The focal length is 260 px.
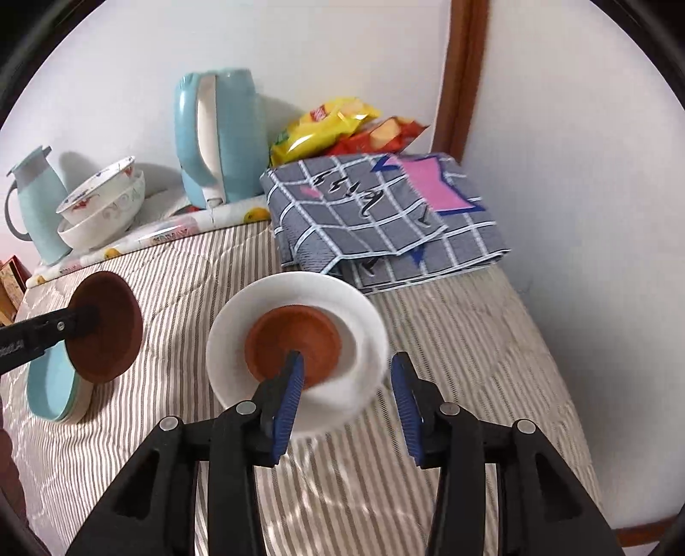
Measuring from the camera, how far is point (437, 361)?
0.224 m

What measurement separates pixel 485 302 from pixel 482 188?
305 mm

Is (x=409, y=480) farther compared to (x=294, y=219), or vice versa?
(x=294, y=219)

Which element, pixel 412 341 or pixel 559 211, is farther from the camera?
pixel 559 211

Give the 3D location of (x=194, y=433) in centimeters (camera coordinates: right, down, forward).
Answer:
(-5.0, 4.6, 6.6)

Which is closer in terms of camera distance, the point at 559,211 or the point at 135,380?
the point at 135,380

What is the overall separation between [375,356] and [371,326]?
0.076ft

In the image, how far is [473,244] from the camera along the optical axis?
281mm

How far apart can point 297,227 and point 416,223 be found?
0.136 m

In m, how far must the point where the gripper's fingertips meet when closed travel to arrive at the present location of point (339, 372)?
0.065

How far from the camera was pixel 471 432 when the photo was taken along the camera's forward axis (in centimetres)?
6.3

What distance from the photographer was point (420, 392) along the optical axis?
84mm

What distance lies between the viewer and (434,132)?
48.1 cm

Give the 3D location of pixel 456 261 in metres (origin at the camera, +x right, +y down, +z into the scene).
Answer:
(0.124, -0.034, 0.284)

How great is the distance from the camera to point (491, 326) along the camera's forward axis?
0.819ft

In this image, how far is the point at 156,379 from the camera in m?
0.195

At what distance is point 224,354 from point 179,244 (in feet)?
0.753

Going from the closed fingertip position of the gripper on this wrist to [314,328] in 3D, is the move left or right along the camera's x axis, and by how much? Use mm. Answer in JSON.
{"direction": "left", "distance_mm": 26}

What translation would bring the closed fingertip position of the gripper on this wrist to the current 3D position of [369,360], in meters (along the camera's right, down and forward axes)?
(0.014, 0.010, 0.045)

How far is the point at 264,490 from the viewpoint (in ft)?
0.489

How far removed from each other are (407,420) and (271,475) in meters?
0.142

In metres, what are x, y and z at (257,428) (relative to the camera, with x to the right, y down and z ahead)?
(-0.028, 0.043, 0.071)

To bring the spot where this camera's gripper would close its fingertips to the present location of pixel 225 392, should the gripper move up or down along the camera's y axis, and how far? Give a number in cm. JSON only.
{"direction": "down", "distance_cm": 2.7}

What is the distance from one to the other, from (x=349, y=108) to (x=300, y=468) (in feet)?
1.467

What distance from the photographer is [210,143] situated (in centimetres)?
26.3

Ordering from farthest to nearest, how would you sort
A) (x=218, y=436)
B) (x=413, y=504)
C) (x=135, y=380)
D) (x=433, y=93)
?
(x=433, y=93)
(x=135, y=380)
(x=413, y=504)
(x=218, y=436)

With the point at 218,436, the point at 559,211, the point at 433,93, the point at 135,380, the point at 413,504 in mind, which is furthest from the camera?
the point at 433,93
